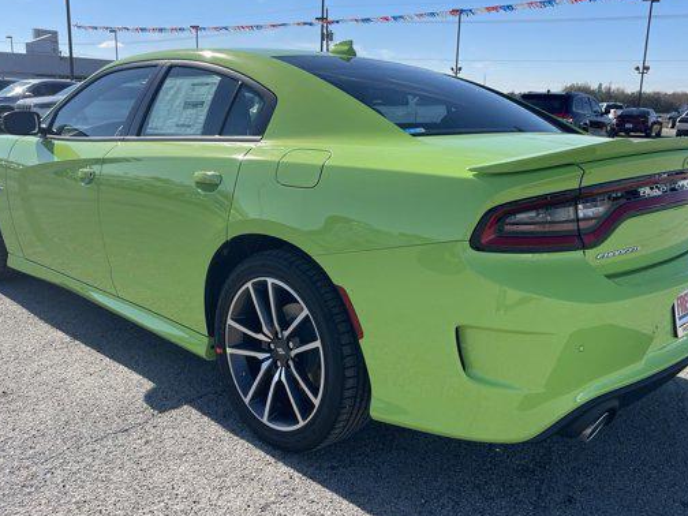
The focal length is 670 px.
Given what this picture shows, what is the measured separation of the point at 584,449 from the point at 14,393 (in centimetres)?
251

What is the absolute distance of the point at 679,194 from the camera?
238 centimetres

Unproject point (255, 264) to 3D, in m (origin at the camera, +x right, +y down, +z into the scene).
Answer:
(-0.33, 0.02, 2.54)

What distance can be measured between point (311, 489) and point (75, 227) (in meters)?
1.97

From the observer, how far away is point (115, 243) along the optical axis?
324 centimetres

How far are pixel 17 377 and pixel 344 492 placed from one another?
183cm

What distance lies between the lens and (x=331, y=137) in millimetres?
2490

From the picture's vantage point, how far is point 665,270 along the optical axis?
226cm

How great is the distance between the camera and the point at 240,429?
2829 mm

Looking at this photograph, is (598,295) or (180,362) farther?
(180,362)

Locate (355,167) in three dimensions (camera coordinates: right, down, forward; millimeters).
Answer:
(39, -306, 2252)

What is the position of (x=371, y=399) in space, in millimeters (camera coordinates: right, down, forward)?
(95, 479, 2284)

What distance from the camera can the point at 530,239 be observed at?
6.39 ft

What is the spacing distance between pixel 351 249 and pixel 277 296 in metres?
0.48

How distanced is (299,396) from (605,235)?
125 centimetres

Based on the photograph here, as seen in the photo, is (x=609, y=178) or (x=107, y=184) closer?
(x=609, y=178)

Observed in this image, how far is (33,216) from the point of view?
12.9 feet

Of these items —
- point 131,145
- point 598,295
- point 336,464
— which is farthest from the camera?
point 131,145

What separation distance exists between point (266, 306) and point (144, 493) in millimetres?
786

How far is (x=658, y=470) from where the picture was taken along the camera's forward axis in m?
2.55

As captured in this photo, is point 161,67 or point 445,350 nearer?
point 445,350

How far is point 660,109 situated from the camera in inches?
3100

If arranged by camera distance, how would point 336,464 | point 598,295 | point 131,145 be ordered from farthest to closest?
point 131,145 → point 336,464 → point 598,295
